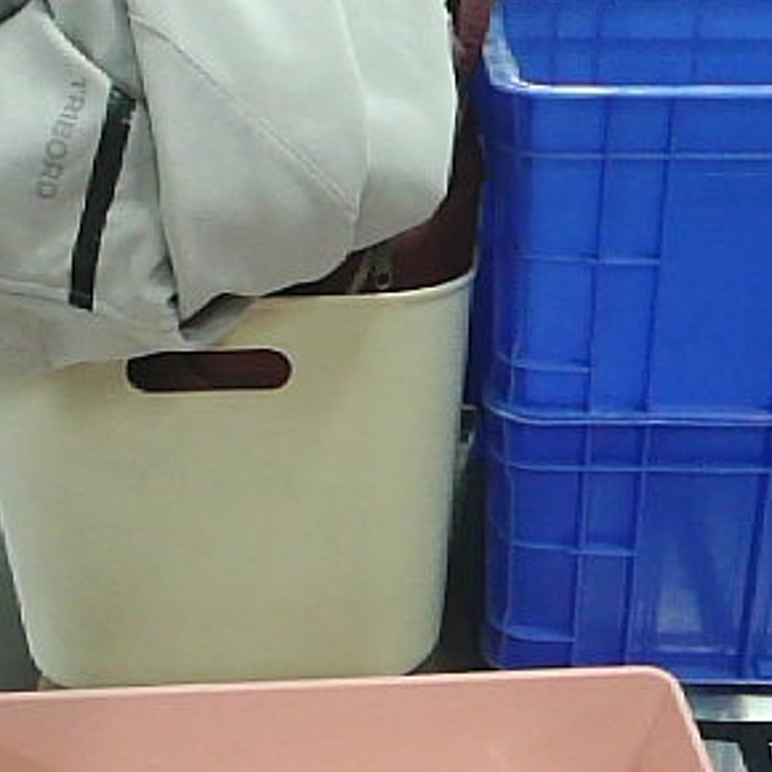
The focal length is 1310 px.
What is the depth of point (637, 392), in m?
0.64
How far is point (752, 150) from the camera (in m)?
0.59
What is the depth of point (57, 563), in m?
0.66
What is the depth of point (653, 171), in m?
0.59
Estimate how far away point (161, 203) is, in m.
0.49
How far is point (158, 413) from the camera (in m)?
0.63
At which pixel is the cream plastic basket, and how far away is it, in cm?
(304, 531), 66.3 cm
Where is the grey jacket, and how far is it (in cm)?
(179, 83), 48.4 cm
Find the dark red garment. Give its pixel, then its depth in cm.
(443, 251), 63.9 cm
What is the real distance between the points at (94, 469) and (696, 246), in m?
0.31
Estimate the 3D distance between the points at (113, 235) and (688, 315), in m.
0.28
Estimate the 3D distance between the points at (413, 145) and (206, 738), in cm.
26.5
